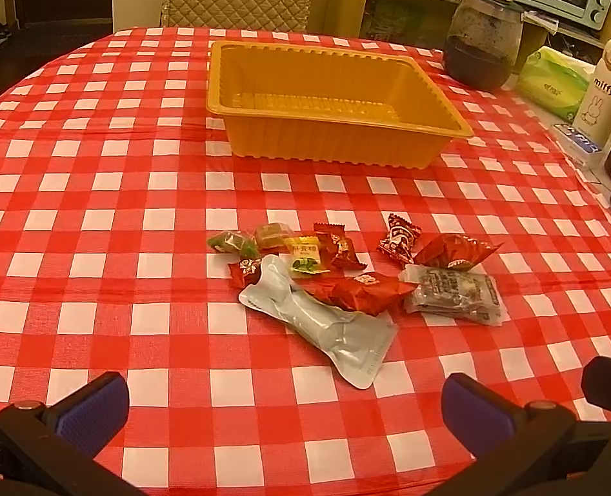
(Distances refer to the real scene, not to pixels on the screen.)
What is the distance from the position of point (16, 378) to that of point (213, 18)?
124.5 cm

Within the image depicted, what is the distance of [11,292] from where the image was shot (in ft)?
1.054

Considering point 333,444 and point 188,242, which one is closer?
point 333,444

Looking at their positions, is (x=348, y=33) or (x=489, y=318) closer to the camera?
(x=489, y=318)

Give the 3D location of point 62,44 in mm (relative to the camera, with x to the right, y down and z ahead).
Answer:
(-1471, -1256, 2483)

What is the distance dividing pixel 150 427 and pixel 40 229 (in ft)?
0.701

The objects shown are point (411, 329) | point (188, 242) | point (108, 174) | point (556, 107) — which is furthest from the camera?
point (556, 107)

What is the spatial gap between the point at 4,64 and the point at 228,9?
6.147 feet

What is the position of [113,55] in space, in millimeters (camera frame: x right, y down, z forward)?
(-287, -294, 645)

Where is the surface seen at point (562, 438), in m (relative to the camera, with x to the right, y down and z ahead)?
(0.051, 0.037, 0.079)

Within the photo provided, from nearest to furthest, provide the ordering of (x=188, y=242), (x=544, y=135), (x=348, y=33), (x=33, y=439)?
(x=33, y=439) → (x=188, y=242) → (x=544, y=135) → (x=348, y=33)

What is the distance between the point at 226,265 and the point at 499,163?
38.4 cm

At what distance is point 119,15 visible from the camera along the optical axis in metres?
1.427

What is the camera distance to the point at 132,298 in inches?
13.34

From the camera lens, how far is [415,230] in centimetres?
43.3

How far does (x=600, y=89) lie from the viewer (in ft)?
2.051

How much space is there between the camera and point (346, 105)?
614 mm

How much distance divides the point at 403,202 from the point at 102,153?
1.028ft

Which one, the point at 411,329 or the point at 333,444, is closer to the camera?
the point at 333,444

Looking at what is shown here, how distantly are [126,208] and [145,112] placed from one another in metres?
0.175

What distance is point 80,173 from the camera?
43.8 centimetres

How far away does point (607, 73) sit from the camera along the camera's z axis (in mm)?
606

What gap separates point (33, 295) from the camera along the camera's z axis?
32.3 cm
